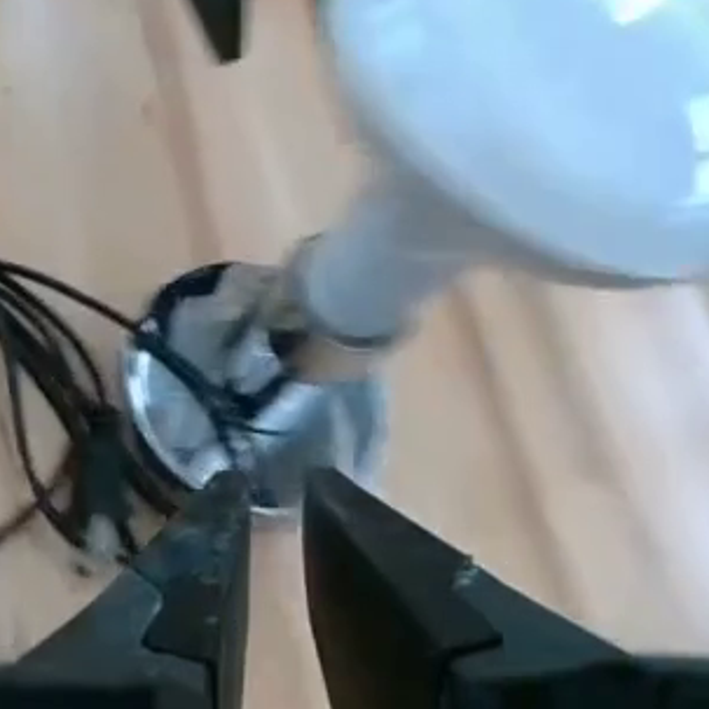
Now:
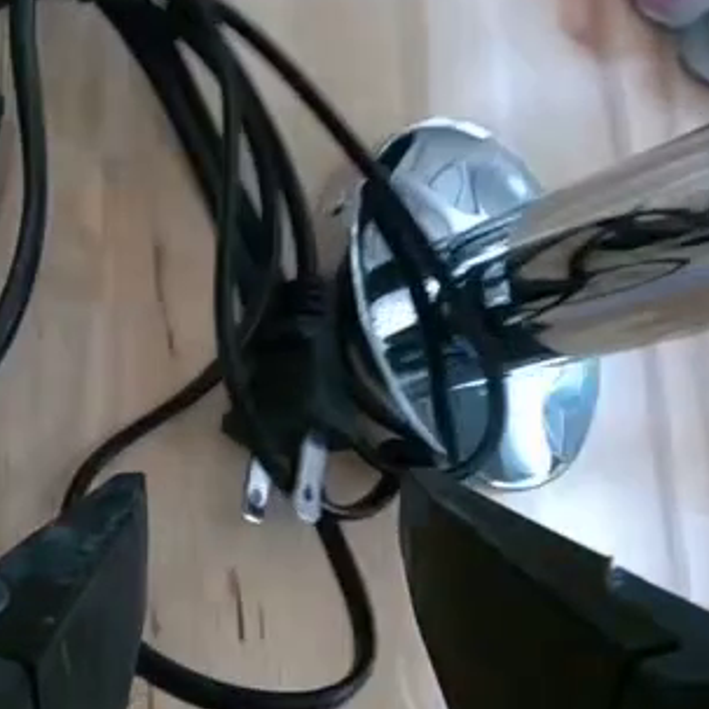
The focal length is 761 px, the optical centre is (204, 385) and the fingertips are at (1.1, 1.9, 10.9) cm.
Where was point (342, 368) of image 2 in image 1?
[127, 468]
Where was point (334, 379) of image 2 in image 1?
[119, 474]
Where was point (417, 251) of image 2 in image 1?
[186, 370]
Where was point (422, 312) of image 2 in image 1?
[204, 407]
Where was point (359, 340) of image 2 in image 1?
[137, 444]
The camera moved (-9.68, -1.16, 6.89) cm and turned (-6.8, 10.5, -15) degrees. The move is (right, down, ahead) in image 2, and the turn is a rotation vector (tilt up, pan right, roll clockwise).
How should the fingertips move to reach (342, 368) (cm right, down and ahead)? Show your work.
In image 1: (127, 468)
Lens distortion: small
Without the rotation = (127, 468) rotated by (6.8, -10.5, 15) degrees = (-24, 337)
Shift in x = -24 - 342 = -366 px
Pixels from centre = -24 - 204 = -228 px
Depth = (focal length × move right - pixels from centre × move ahead) / shift = (761 × (-9.68) - (-228) × 6.89) / (-366) = (-7366.48 - (-1570.92)) / (-366) = -5795.56 / (-366) = 15.8 cm
Right of the camera = (x - centre x) × depth / focal length = (342 - 204) × 15.8 / 761 = 2.9 cm
Down from the camera = (y - centre y) × depth / focal length = (368 - 385) × 15.8 / 761 = -0.4 cm
Offset = (right, down, depth) - fingertips = (2.9, -0.4, 15.8) - (1.1, 1.9, 10.9) = (1.8, -2.3, 4.9) cm
Would the fingertips close on that exact spot? no
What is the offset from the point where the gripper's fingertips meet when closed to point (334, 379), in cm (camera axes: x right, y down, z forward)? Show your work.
In image 1: (119, 474)
Lens distortion: small
Without the rotation = (119, 474) rotated by (6.8, -10.5, 15) degrees = (-34, 341)
Shift in x = -34 - 334 = -368 px
Pixels from centre = -34 - 204 = -238 px
Depth = (focal length × move right - pixels from centre × move ahead) / shift = (761 × (-9.68) - (-238) × 6.89) / (-368) = (-7366.48 - (-1639.82)) / (-368) = -5726.66 / (-368) = 15.6 cm
Right of the camera = (x - centre x) × depth / focal length = (334 - 204) × 15.6 / 761 = 2.7 cm
Down from the camera = (y - centre y) × depth / focal length = (379 - 385) × 15.6 / 761 = -0.1 cm
Offset = (right, down, depth) - fingertips = (2.7, -0.1, 15.6) - (1.1, 1.9, 10.9) = (1.6, -2.0, 4.7) cm
Would the fingertips close on that exact spot? no
